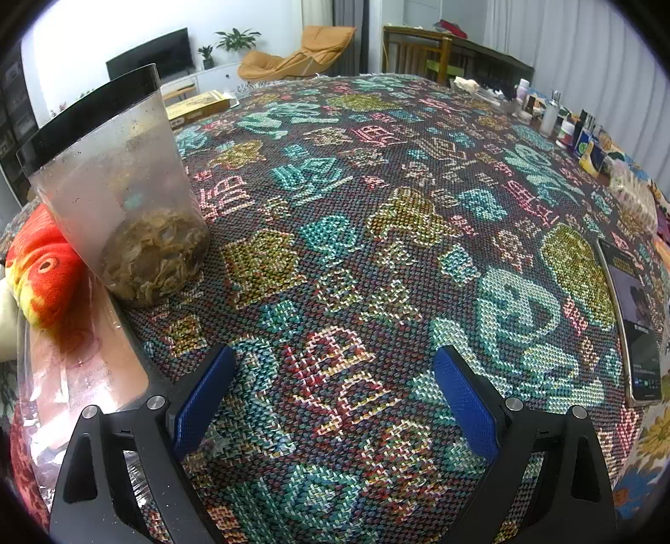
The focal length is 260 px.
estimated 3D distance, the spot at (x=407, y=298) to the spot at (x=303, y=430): 9.0 centimetres
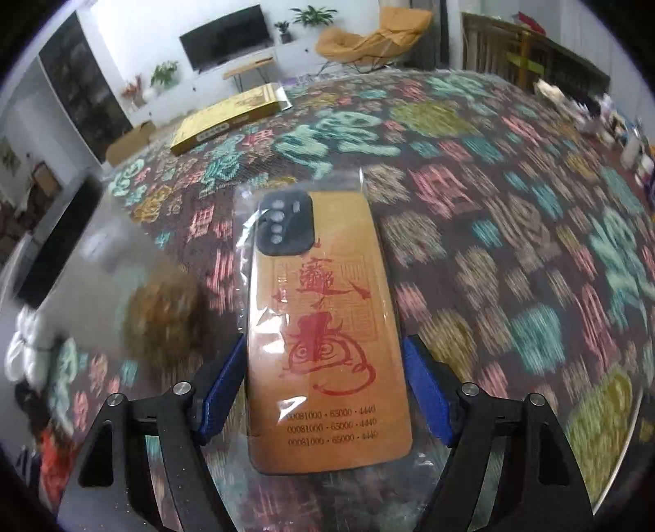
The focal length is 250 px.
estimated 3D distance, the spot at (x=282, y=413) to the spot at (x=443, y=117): 31.7 centimetres
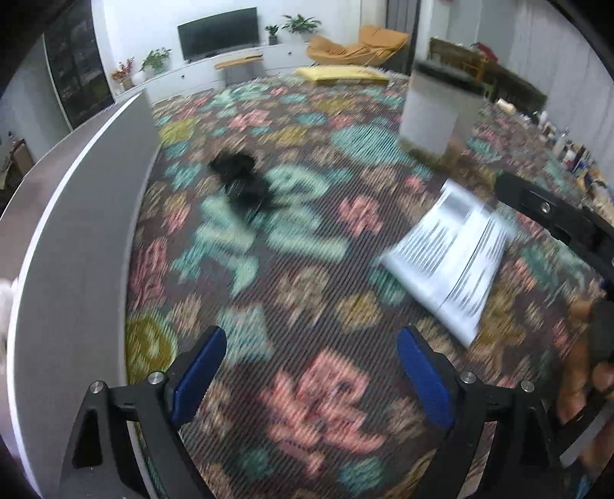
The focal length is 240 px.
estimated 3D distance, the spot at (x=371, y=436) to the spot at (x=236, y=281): 13.4 centimetres
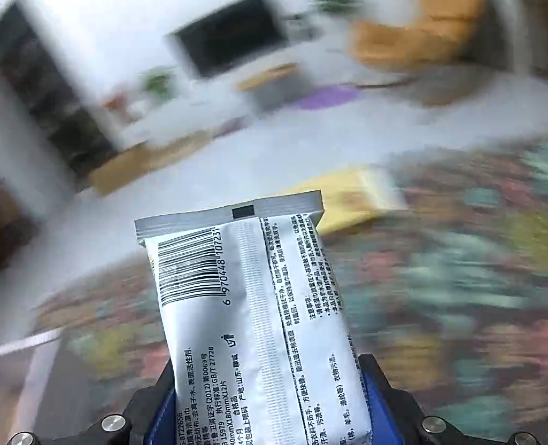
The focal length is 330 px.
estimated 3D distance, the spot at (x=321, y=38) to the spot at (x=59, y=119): 251.8 centimetres
